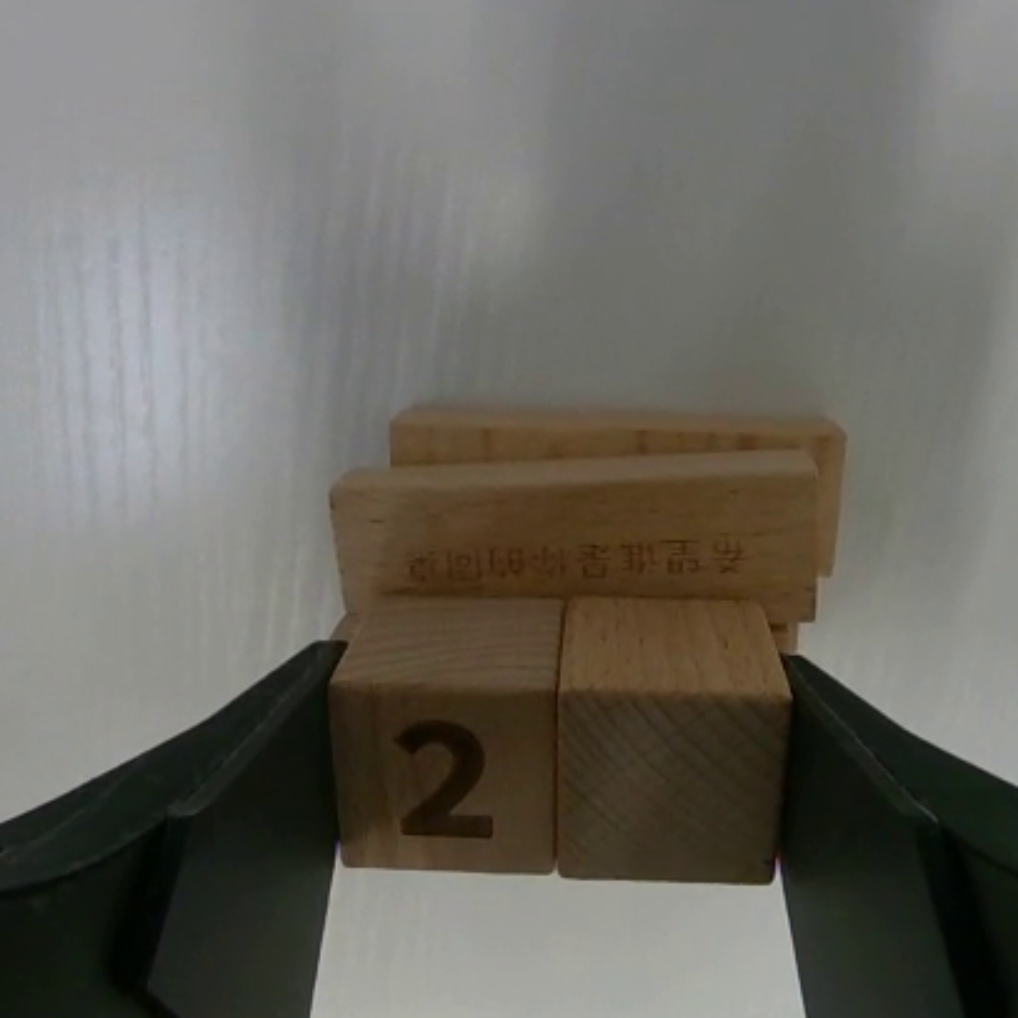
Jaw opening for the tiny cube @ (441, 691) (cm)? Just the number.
2.9
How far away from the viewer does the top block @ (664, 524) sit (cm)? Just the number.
14.7
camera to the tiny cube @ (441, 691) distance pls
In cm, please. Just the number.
12.7
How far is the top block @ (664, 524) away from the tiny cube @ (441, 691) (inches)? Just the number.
1.7
